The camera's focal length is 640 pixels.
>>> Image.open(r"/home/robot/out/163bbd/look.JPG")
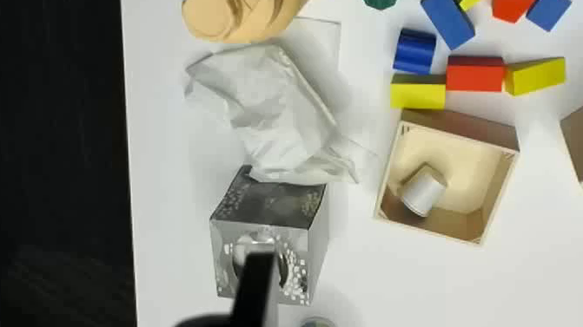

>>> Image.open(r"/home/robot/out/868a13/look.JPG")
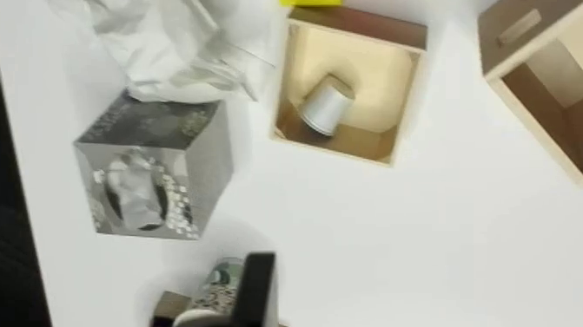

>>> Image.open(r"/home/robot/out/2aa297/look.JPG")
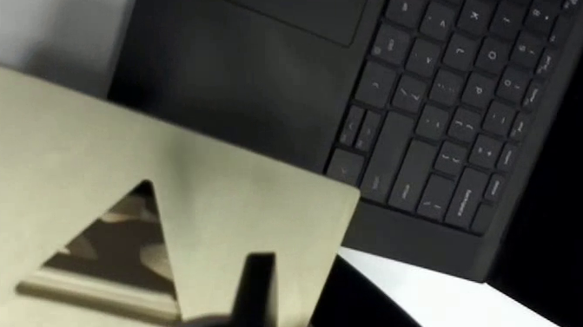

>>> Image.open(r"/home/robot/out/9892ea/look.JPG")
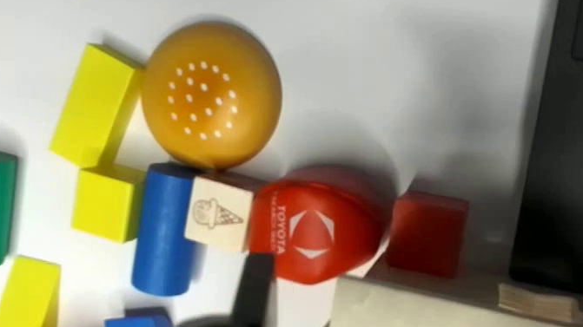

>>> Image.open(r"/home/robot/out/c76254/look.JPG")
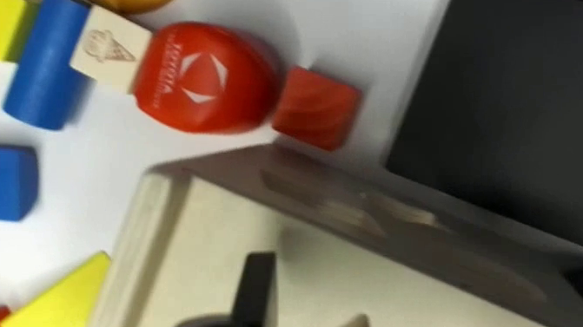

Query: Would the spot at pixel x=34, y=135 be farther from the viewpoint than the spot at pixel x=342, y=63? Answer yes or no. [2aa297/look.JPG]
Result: No.
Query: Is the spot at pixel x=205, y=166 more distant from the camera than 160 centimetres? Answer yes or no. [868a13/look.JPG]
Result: No.
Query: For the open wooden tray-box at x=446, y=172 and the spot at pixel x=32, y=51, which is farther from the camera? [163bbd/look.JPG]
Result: The spot at pixel x=32, y=51.
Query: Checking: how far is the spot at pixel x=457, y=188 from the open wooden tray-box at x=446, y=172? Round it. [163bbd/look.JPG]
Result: About 3 centimetres.
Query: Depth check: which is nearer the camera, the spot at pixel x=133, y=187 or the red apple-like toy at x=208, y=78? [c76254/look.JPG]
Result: The red apple-like toy at x=208, y=78.
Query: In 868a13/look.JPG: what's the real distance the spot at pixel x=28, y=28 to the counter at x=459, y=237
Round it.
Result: About 54 centimetres.
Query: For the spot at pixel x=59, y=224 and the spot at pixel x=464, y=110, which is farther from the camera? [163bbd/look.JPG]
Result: The spot at pixel x=59, y=224.
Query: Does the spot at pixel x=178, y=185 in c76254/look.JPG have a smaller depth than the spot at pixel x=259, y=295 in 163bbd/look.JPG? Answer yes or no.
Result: No.
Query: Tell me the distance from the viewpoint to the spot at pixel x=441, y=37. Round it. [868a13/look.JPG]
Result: About 63 centimetres.
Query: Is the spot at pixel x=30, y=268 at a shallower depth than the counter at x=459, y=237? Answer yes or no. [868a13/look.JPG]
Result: No.
